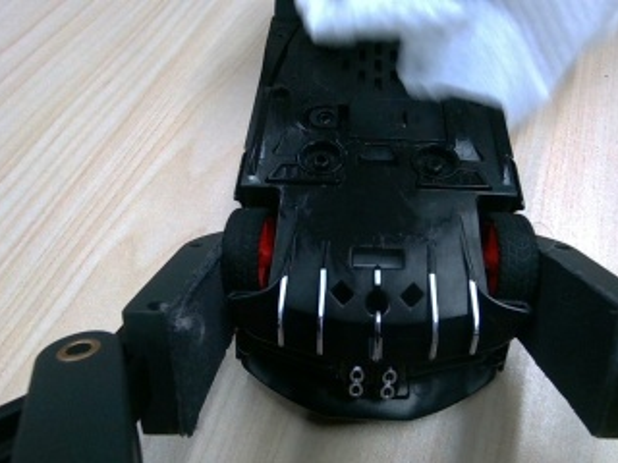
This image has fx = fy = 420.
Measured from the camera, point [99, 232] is 14.2 cm away.
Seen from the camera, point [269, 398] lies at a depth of 11.0 cm.
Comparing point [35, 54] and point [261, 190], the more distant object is point [35, 54].
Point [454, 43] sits 9.9 cm from the camera.
